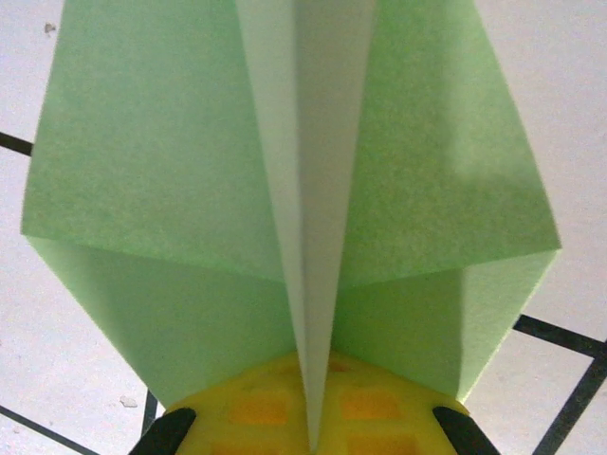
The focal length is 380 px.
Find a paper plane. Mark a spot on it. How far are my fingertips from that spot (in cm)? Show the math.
Where the fingertips would meet: pixel (311, 369), depth ≈ 9.3 cm
Paper plane: pixel (152, 161), depth ≈ 6.2 cm
Ahead = object depth − fingertip depth = 6.2 − 9.3 = -3.1 cm
Right of the fingertips ≈ -2.7 cm
Down from the fingertips ≈ -4.6 cm
Straight-line distance = √(ahead² + right² + down²) = √((-3.1)² + (-2.7)² + (-4.6)²) = 6.2 cm
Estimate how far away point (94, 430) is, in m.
0.125
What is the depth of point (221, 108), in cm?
6.3
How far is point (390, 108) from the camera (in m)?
0.061
